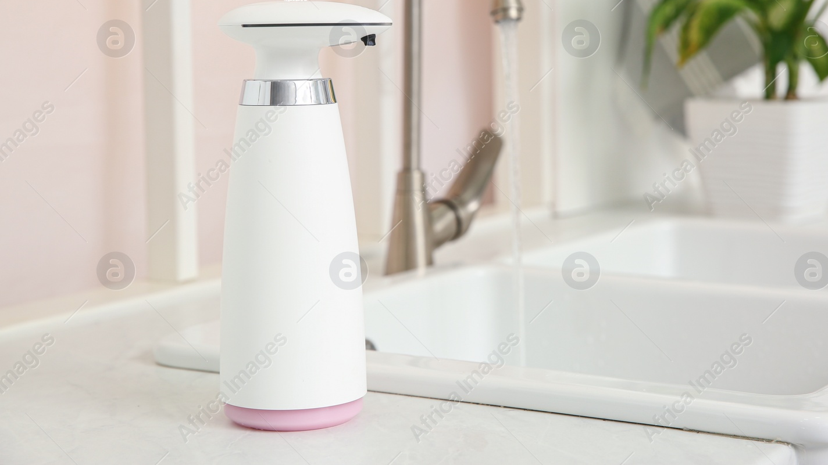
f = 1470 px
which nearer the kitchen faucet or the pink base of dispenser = pink base of dispenser
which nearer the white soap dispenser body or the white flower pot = white soap dispenser body
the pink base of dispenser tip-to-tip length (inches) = 2.4
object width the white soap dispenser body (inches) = 2.5
